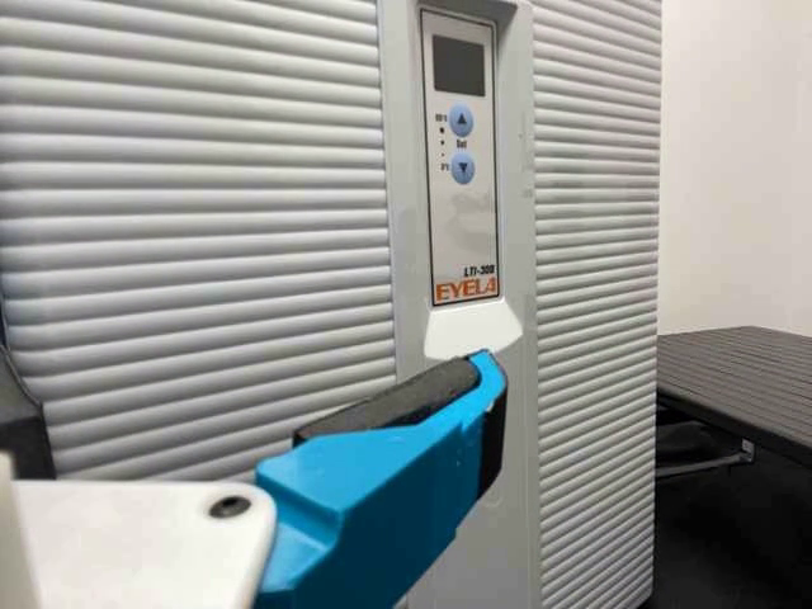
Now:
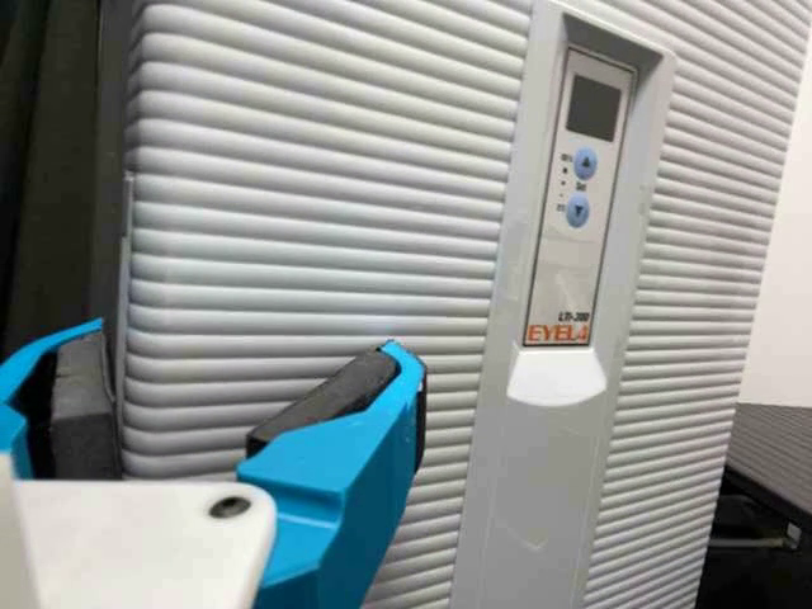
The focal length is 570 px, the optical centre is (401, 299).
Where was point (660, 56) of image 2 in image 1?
[515, 7]
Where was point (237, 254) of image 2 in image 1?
[113, 258]
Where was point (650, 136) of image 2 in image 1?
[520, 87]
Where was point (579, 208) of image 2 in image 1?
[463, 165]
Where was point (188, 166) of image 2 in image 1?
[42, 177]
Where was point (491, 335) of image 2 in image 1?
[398, 303]
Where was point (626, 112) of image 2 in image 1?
[492, 65]
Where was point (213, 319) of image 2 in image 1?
[100, 327]
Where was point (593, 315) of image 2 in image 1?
[498, 265]
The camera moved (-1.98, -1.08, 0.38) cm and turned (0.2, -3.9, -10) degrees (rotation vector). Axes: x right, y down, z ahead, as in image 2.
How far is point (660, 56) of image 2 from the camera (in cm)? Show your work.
In image 1: (515, 7)
Lens distortion: small
Corrected for the turn = (515, 7) rotated by (-0.2, 3.9, 10) degrees = (606, 32)
Shift in x = 606 - 660 = -54 px
Pixels from centre = 606 - 401 = 205 px
Depth = (focal length * move right - pixels from centre * move ahead) / shift = (570 * (-1.98) - 205 * 0.38) / (-54) = (-1128.6 - 77.9) / (-54) = -1206.5 / (-54) = 22.3 cm
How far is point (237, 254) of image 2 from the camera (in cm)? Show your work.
In image 1: (113, 258)
Lens distortion: small
Corrected for the turn = (113, 258) rotated by (-0.2, 3.9, 10) degrees = (171, 217)
Shift in x = 171 - 237 = -66 px
Pixels from centre = 171 - 401 = -230 px
Depth = (focal length * move right - pixels from centre * move ahead) / shift = (570 * (-1.98) - (-230) * 0.38) / (-66) = (-1128.6 - (-87.4)) / (-66) = -1041.2 / (-66) = 15.8 cm
